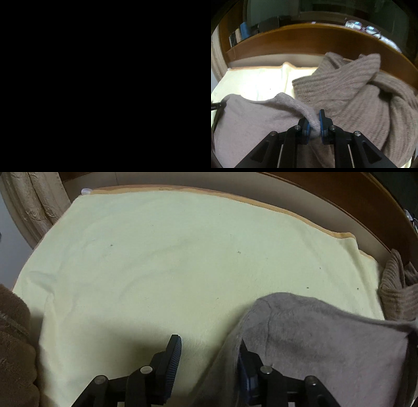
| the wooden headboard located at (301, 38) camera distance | 9.2 in |
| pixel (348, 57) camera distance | 9.7 in |
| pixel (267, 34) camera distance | 8.8 in |
